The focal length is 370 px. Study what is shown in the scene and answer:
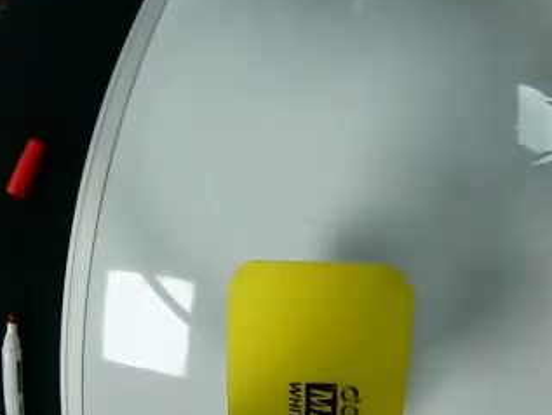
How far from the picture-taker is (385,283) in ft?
0.279

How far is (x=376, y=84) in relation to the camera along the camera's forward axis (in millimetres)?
202

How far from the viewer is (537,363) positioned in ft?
0.580

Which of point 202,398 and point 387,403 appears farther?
point 202,398

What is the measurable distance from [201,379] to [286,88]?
0.556 feet

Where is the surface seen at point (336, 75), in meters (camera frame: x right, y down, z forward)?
(0.033, -0.078, 0.203)

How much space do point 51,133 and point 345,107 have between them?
0.188m

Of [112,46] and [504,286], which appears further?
[112,46]

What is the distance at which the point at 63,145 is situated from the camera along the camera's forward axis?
21.0 centimetres

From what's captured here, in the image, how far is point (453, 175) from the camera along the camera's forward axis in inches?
7.63

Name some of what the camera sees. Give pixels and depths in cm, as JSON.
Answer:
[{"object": "eraser", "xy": [321, 408], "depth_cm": 7.7}]

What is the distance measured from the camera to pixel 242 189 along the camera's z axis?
196mm

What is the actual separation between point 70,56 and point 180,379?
231 mm

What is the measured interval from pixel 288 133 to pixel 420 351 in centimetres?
14.1

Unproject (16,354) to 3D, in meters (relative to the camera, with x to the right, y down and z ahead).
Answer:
(-0.180, 0.085, 0.188)

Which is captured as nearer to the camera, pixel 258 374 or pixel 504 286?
pixel 258 374

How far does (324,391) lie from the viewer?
0.257 ft

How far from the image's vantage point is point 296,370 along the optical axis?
0.263 ft
